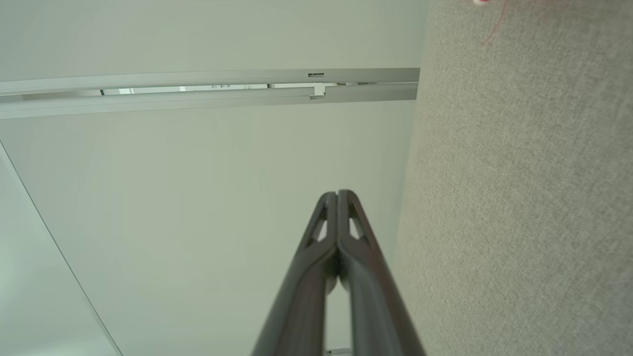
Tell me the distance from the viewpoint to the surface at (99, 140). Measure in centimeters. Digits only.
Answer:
67.4
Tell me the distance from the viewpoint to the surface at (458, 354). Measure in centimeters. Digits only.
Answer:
26.9
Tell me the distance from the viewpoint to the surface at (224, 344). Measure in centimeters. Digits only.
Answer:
100.2
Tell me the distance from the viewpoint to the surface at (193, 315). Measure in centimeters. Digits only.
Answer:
93.3
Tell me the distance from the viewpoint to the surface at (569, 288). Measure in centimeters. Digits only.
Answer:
14.8
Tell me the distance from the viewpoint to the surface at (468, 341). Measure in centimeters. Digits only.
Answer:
25.0
